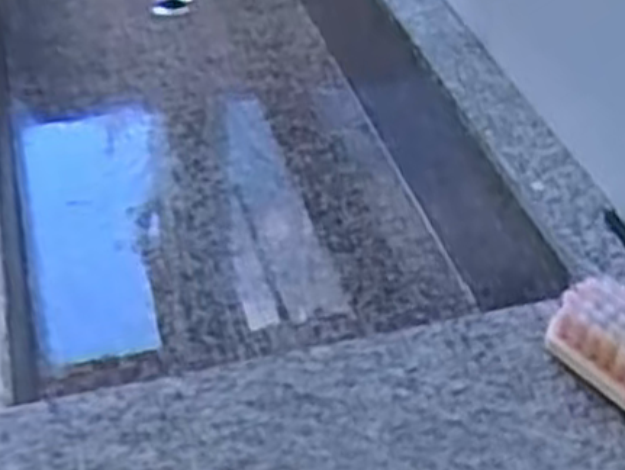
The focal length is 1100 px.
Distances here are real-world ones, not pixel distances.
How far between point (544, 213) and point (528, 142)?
80 mm

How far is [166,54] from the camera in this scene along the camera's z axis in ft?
4.18

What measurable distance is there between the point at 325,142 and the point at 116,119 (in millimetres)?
231

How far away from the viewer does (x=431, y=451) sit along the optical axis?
1.814 feet

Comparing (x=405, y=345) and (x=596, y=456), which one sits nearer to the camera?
(x=596, y=456)

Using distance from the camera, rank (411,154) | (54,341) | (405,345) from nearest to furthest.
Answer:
1. (405,345)
2. (54,341)
3. (411,154)

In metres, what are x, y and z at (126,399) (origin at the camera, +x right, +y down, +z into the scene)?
(-0.095, 0.085, 0.581)

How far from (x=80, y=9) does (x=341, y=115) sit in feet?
1.24

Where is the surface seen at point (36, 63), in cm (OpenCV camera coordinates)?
(-31.3, -19.7, 126.9)

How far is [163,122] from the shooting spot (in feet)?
3.85

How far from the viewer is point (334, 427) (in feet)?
1.87

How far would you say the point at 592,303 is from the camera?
22.97 inches

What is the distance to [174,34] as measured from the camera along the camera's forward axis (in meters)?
1.31

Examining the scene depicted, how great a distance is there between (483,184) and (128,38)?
0.58 meters

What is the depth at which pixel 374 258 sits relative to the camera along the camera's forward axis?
3.284ft

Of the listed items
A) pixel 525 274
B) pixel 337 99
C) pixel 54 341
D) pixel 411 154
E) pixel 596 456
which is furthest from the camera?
pixel 337 99

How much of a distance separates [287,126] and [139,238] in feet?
0.76

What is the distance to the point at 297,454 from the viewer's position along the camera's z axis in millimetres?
555

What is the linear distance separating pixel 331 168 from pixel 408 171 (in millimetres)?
77

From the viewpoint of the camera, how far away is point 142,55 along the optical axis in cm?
127.0

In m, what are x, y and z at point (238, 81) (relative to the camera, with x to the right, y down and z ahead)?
(-0.083, -0.172, 1.234)

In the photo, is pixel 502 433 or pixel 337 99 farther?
pixel 337 99
